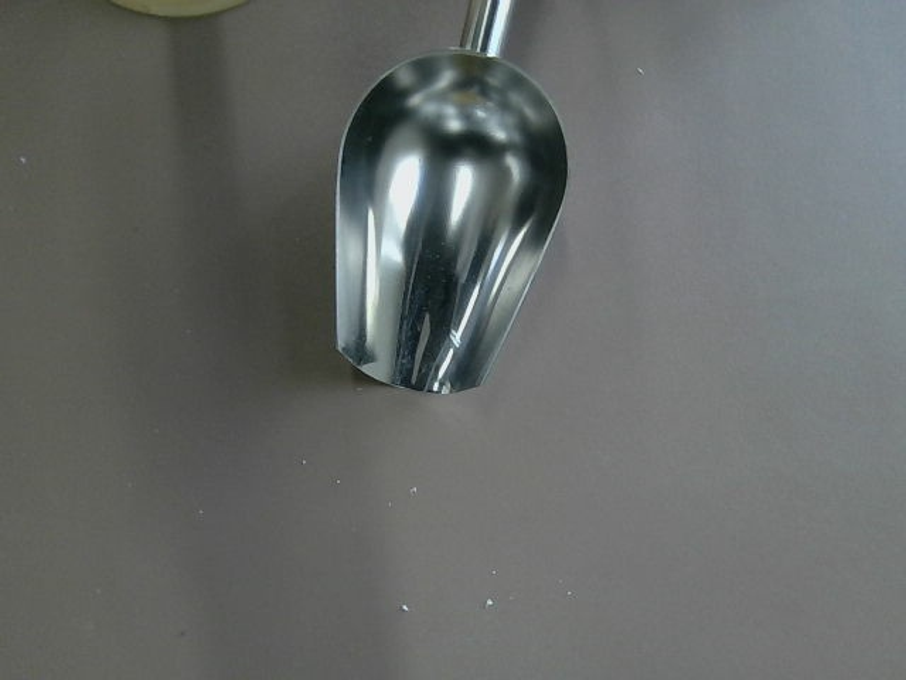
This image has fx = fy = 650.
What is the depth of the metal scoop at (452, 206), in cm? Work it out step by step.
Physical span ≈ 14.4 cm
Edges: (452, 50), (452, 391)
Span in the image = 391 − 50 = 341 px
Depth = focal length × physical span / span in the image = 650 × 14.4 / 341 = 27.4 cm
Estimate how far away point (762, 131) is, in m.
0.315
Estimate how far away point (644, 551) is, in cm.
30.9
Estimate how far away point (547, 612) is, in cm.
30.9
